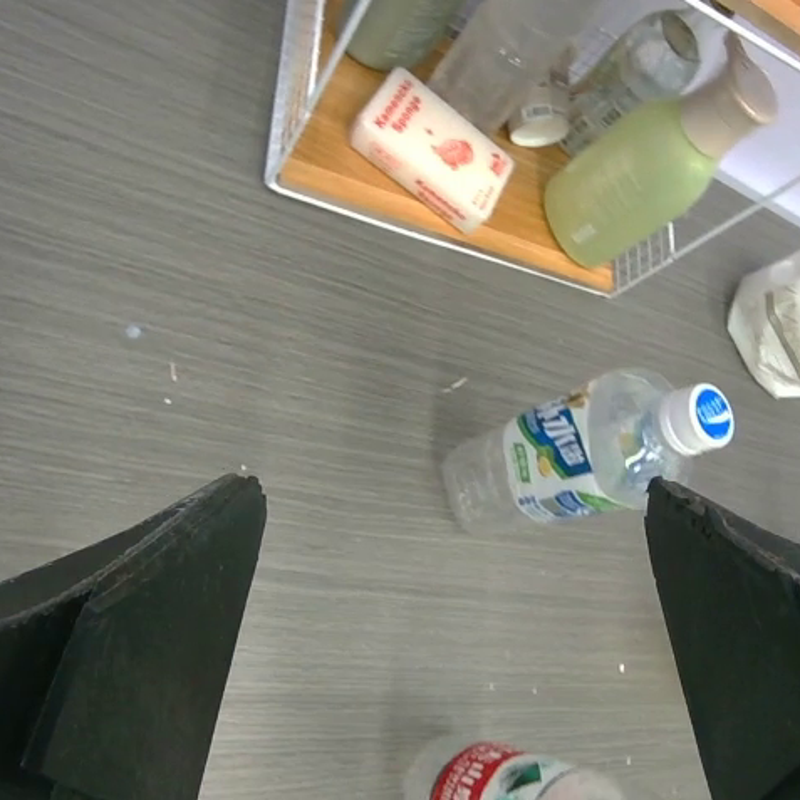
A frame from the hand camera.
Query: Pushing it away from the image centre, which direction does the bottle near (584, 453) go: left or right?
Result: right
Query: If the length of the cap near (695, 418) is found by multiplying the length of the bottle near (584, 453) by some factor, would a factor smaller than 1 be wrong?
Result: no
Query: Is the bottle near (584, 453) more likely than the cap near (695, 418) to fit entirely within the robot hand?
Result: no
